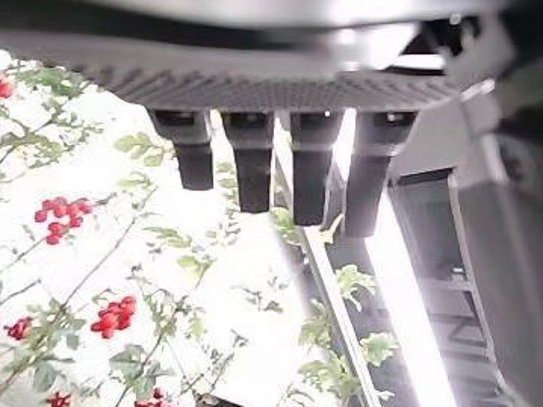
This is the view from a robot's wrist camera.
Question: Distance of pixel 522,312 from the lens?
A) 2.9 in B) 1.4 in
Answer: A

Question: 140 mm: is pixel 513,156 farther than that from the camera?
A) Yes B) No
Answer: B

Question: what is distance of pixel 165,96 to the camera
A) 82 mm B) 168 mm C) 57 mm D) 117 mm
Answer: A

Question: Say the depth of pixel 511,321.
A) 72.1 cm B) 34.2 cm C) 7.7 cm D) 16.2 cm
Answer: C

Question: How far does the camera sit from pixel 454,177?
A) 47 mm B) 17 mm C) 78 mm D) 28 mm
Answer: C

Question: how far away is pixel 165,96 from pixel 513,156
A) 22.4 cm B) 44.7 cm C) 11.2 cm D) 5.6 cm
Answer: D

